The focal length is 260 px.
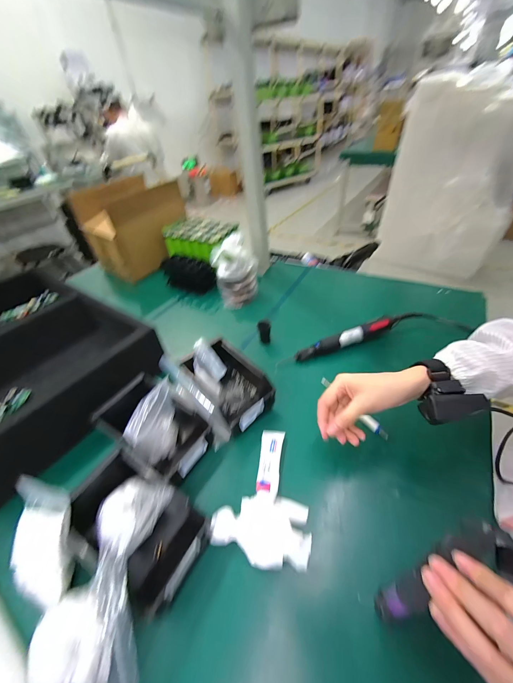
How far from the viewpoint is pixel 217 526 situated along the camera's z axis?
345mm

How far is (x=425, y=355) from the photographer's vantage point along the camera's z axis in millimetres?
550

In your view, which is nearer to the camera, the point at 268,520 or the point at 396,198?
the point at 268,520

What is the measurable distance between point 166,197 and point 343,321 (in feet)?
2.387

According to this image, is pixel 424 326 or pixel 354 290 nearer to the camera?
pixel 424 326

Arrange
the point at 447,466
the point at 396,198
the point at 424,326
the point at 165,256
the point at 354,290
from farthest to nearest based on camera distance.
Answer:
the point at 396,198 > the point at 165,256 > the point at 354,290 > the point at 424,326 > the point at 447,466

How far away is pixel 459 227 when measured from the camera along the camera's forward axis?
187.9 centimetres

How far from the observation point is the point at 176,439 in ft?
1.497

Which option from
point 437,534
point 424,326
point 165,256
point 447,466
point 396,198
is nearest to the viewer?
point 437,534

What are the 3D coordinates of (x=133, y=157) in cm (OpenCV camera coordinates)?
(-97.9, -147.3, 210.3)

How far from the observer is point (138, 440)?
15.13 inches

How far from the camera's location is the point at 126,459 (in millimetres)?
372

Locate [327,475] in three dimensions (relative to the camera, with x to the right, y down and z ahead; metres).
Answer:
(0.110, 0.207, 0.408)

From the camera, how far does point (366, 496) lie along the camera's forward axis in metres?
0.376

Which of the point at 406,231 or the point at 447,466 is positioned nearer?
the point at 447,466

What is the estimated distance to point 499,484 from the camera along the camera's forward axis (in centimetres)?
38.3

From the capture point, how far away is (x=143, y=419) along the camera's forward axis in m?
0.378

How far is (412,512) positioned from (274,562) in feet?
0.644

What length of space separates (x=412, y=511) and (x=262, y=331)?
0.409m

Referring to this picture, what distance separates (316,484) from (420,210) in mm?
2052

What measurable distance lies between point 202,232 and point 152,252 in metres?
0.207

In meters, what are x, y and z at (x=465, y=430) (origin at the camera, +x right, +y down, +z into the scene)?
(0.324, 0.137, 0.404)

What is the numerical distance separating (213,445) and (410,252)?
229.6 cm
